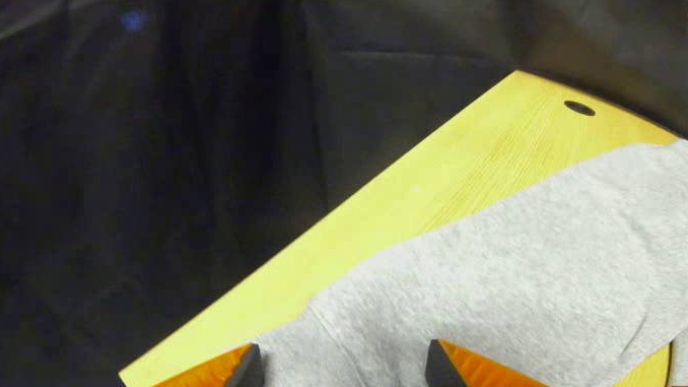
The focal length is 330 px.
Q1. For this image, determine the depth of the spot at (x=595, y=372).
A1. 108 mm.

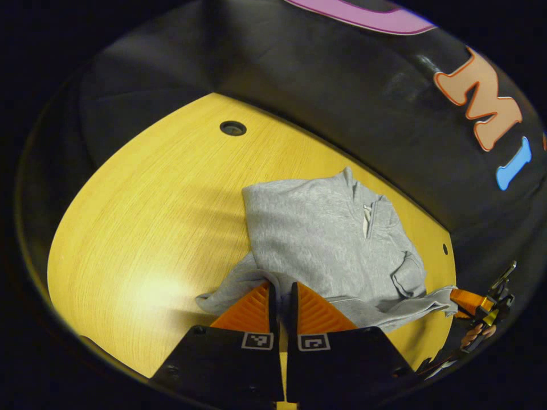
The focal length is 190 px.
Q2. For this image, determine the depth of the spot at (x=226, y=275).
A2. 188 mm.

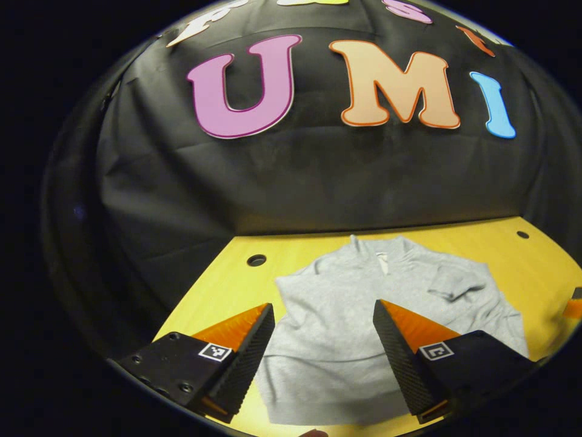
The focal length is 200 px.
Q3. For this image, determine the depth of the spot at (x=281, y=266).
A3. 445 mm.

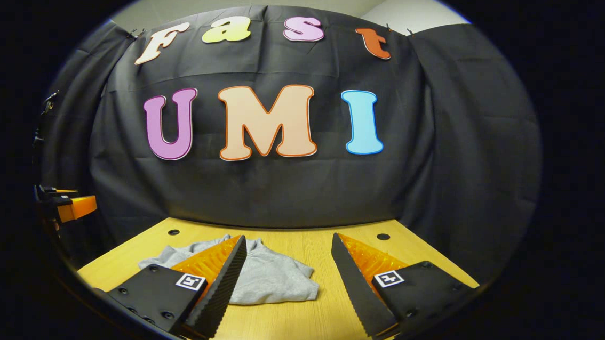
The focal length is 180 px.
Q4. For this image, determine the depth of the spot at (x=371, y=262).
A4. 89 mm.

